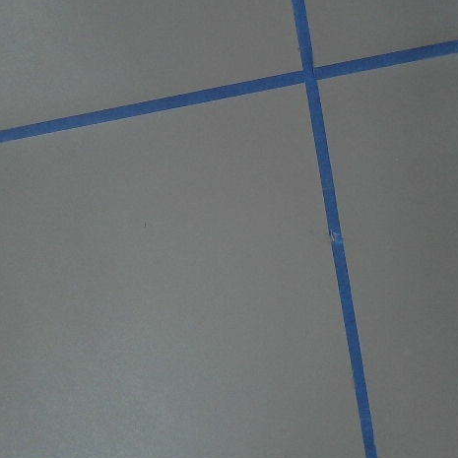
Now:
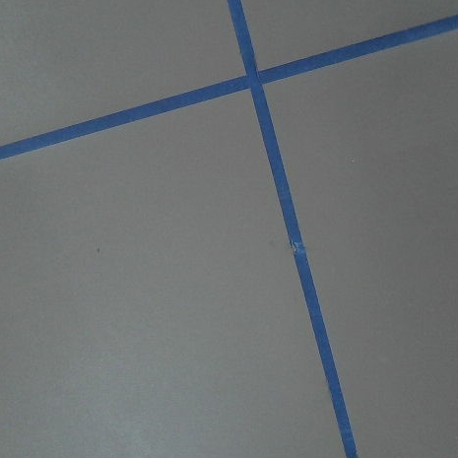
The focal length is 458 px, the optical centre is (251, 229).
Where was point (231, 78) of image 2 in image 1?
[288, 71]
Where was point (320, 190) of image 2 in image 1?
[362, 185]
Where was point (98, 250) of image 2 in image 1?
[144, 225]
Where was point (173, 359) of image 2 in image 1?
[206, 335]
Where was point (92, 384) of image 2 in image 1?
[125, 354]
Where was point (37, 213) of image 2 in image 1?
[90, 185]
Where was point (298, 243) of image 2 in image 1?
[337, 234]
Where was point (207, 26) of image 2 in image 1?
[269, 21]
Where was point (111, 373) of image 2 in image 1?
[145, 345]
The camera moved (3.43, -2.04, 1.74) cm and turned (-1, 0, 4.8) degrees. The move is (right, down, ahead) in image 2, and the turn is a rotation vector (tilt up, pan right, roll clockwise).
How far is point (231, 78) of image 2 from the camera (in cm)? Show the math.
In image 1: (288, 71)
Lens distortion: small
Corrected for the turn = (288, 71) rotated by (1, 0, -4.8) degrees = (274, 59)
Shift in x = 274 - 231 = 43 px
Pixels from centre = 274 - 251 = 23 px
Depth = (focal length × move right - pixels from centre × move ahead) / shift = (458 × 3.43 - 23 × 1.74) / 43 = (1570.94 - 40.02) / 43 = 1530.92 / 43 = 35.6 cm
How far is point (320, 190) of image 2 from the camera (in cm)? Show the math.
In image 1: (362, 185)
Lens distortion: small
Corrected for the turn = (362, 185) rotated by (1, 0, -4.8) degrees = (358, 168)
Shift in x = 358 - 320 = 38 px
Pixels from centre = 358 - 251 = 107 px
Depth = (focal length × move right - pixels from centre × move ahead) / shift = (458 × 3.43 - 107 × 1.74) / 38 = (1570.94 - 186.18) / 38 = 1384.76 / 38 = 36.4 cm
